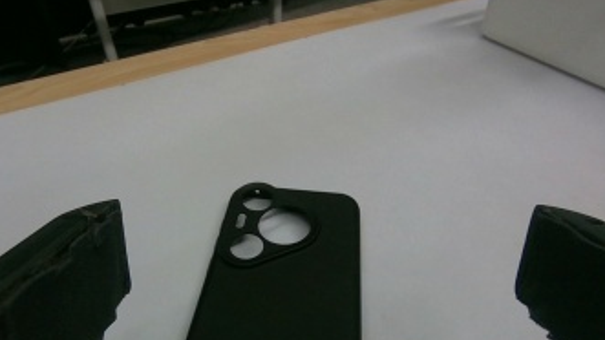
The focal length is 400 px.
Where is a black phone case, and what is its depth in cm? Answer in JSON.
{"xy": [282, 313], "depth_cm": 18.3}
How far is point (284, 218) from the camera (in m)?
0.233
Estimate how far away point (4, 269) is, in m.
0.063
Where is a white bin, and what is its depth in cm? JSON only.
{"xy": [593, 39], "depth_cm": 34.3}
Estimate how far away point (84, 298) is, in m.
0.074
